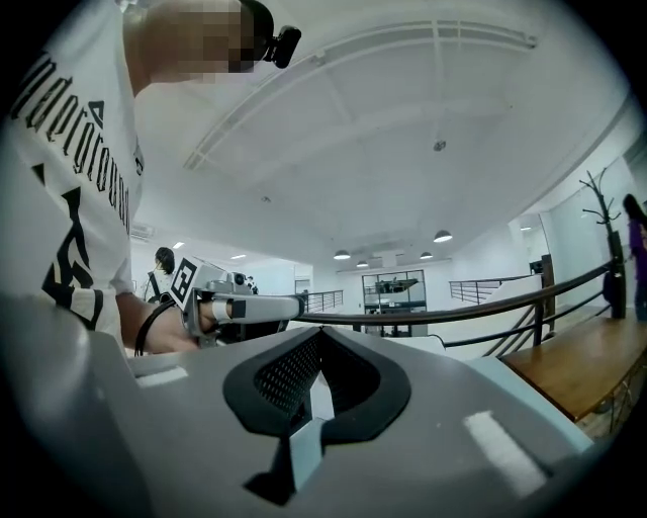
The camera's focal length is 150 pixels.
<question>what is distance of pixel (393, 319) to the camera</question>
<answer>37.7 in</answer>
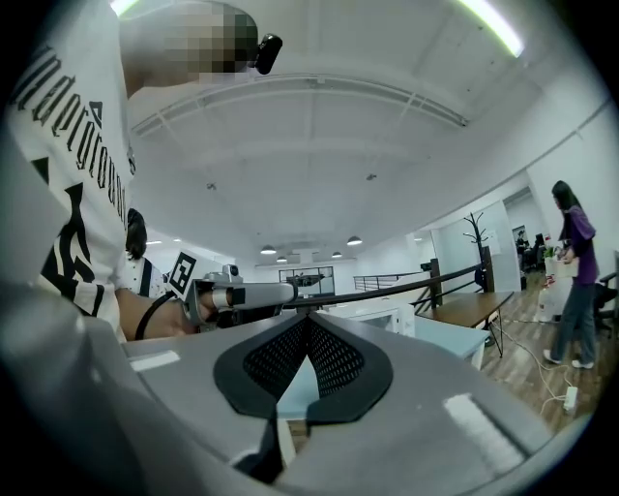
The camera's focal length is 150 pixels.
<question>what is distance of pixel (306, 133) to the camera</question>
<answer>90.1 in</answer>
